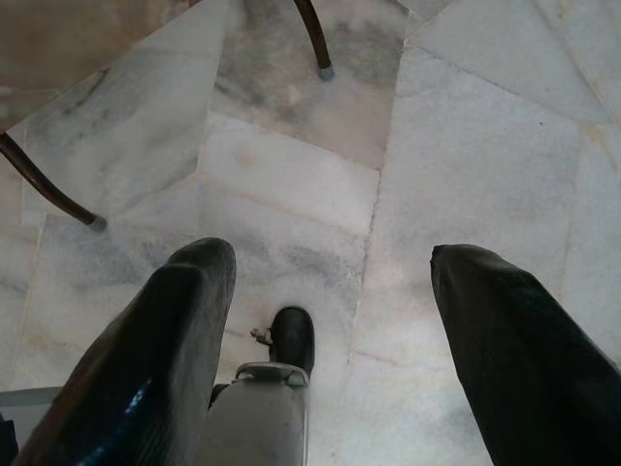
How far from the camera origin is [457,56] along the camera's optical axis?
687mm

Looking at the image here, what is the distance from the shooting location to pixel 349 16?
0.69m

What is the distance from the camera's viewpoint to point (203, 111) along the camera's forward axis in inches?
27.36

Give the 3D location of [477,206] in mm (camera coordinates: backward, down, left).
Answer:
(-663, -37, -289)

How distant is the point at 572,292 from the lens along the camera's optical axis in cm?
65.3

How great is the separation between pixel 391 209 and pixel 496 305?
1.986ft

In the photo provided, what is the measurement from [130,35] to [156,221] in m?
0.32

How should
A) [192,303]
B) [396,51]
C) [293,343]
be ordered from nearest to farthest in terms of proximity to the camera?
1. [192,303]
2. [293,343]
3. [396,51]

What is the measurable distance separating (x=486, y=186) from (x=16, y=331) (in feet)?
2.79

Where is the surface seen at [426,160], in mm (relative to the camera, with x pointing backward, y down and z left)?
(-670, -116, -203)

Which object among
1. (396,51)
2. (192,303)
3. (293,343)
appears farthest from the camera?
(396,51)

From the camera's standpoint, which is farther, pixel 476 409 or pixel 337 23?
pixel 337 23

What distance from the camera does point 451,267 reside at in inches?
3.53

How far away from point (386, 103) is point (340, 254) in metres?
0.28

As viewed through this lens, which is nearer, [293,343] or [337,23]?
[293,343]

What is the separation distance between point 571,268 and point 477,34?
0.44 metres

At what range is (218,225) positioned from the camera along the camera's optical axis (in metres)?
0.67

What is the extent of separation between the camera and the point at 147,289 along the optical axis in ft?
0.23

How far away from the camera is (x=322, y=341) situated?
0.64m

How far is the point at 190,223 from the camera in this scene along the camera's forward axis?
675 millimetres

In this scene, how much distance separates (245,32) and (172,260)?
723 mm

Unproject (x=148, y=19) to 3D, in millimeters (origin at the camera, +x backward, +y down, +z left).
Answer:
(-445, -238, 182)
